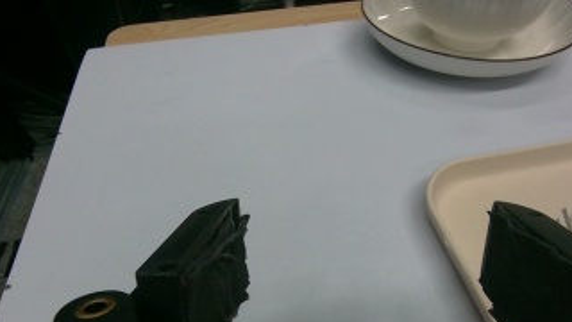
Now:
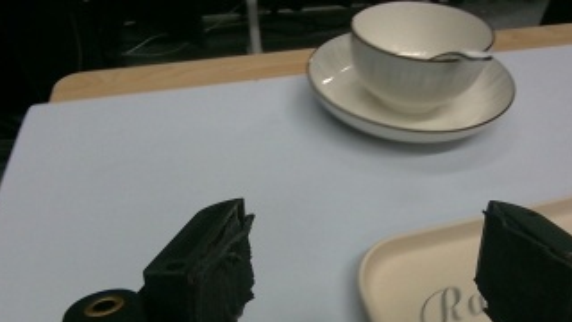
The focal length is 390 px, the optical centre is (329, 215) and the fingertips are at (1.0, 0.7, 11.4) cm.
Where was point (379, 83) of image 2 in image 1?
[441, 14]
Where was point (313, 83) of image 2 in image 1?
[368, 18]
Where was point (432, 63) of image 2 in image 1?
out of view
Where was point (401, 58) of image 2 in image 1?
out of view
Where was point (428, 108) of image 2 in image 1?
[492, 43]
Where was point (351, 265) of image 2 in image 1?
[416, 191]
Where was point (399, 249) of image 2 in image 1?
[463, 175]
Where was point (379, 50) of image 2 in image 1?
out of view
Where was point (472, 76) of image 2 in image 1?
[541, 5]
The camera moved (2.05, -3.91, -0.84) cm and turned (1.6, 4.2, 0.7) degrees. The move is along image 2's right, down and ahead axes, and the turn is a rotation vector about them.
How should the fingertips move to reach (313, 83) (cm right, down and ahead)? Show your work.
Match in image 1: (368, 18)
Lens distortion: small
Corrected for the turn = (368, 18) rotated by (-1.6, -4.2, -0.7) degrees = (337, 32)
Disparity in y = 32 - 83 = -51 px
Pixels from centre = 32 - 215 = -183 px
Depth = (focal length × move down - pixels from centre × move ahead) / disparity = (390 × (-3.91) - (-183) × (-0.84)) / (-51) = (-1524.9 - 153.72) / (-51) = -1678.62 / (-51) = 32.9 cm
Right of the camera = (x - centre x) × depth / focal length = (313 - 329) × 32.9 / 390 = -1.3 cm
Down from the camera = (y - centre y) × depth / focal length = (83 - 215) × 32.9 / 390 = -11.1 cm
From the fingertips = (right, down, depth) - fingertips = (-1.3, -11.1, 32.9) - (1.0, 0.7, 11.4) = (-2.3, -11.8, 21.5) cm
Between the fingers? no
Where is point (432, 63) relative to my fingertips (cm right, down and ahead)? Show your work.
Match in image 1: out of view, so can't triangulate
Depth ≈ 27.1 cm
Right of the camera = (x - centre x) × depth / focal length = (432 - 329) × 27.1 / 390 = 7.2 cm
Down from the camera = (y - centre y) × depth / focal length = (63 - 215) × 27.1 / 390 = -10.6 cm
From the fingertips = (right, down, depth) - fingertips = (7.2, -10.6, 27.1) - (1.0, 0.7, 11.4) = (6.2, -11.3, 15.7) cm
Between the fingers? no
